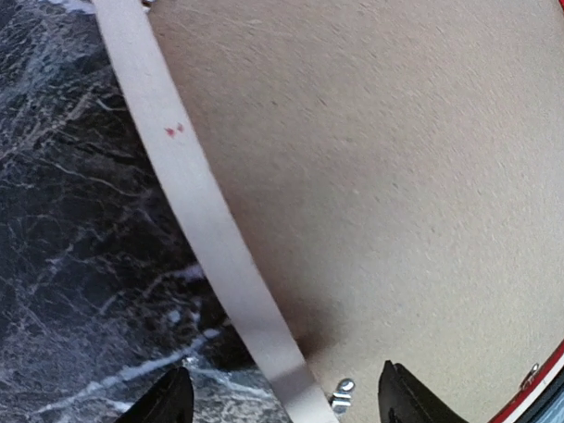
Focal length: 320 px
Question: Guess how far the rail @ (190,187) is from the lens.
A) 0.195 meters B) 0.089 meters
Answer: B

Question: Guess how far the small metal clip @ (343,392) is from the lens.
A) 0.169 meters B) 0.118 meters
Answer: B

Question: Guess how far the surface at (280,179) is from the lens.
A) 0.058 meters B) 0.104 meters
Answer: B

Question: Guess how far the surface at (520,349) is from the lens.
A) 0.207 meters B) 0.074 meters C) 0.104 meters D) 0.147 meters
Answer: D

